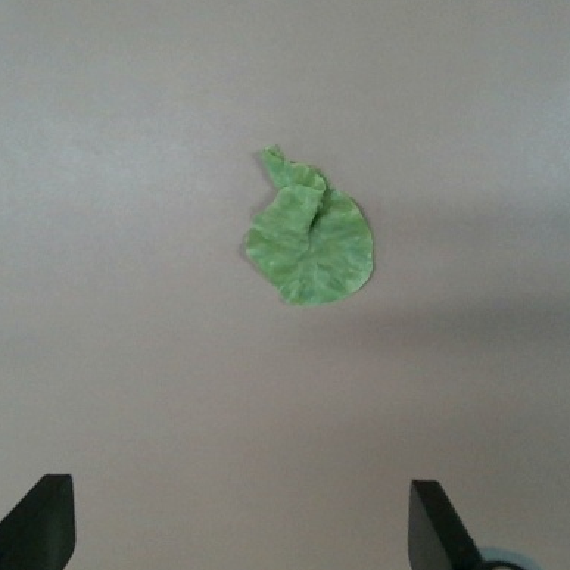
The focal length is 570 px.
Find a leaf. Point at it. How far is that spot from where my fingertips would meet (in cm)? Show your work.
Where the fingertips would meet: pixel (242, 507), depth ≈ 16.4 cm
Leaf: pixel (308, 242), depth ≈ 51.4 cm
Forward = object depth − fingertip depth = 51.4 − 16.4 = 35.0 cm
Right of the fingertips ≈ 3.7 cm
Down from the fingertips ≈ -10.7 cm
Straight-line distance = √(forward² + right² + down²) = √(35.0² + 3.7² + (-10.7)²) = 36.8 cm
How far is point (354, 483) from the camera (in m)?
0.559
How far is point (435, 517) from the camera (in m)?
0.128
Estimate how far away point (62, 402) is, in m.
0.551
